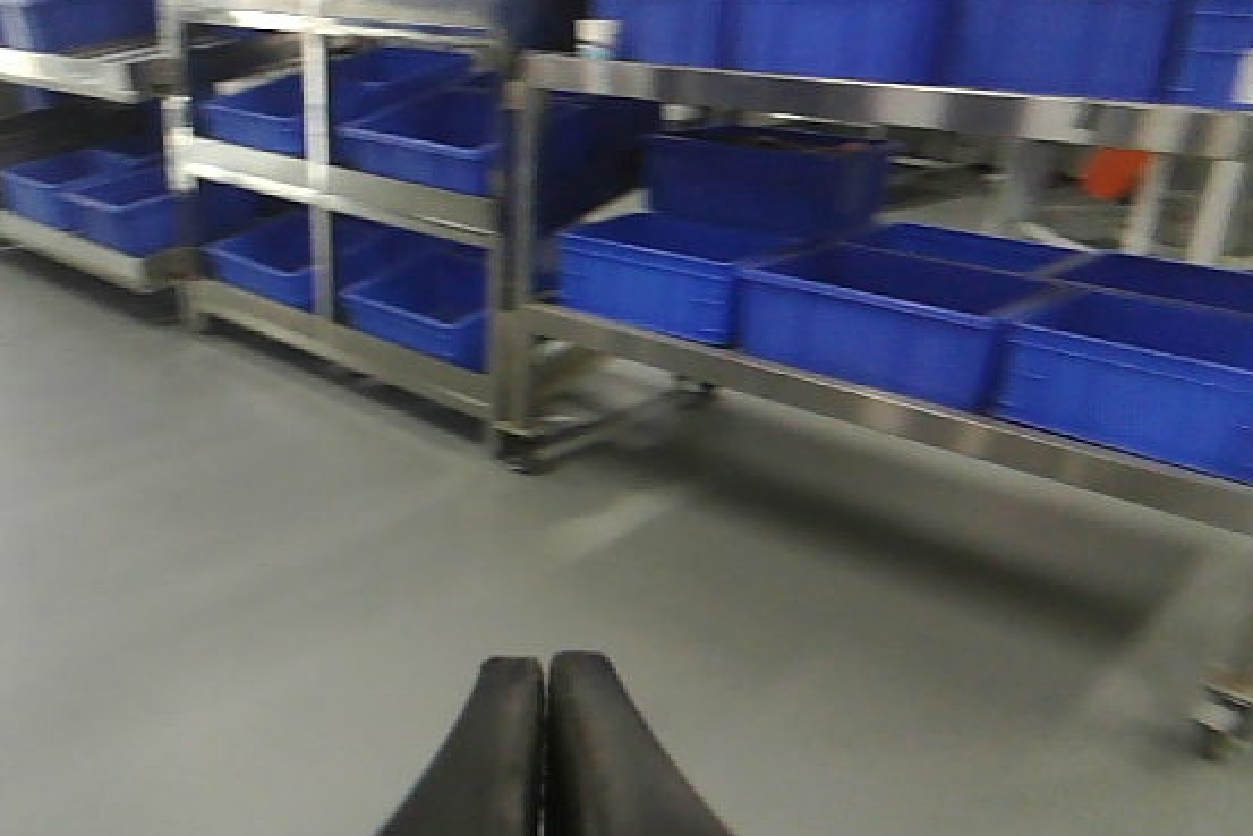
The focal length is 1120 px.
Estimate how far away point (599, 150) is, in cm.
253.5
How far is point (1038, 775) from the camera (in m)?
1.607
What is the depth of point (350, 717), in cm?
166.1
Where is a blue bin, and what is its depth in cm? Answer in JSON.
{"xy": [909, 325], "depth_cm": 187.6}
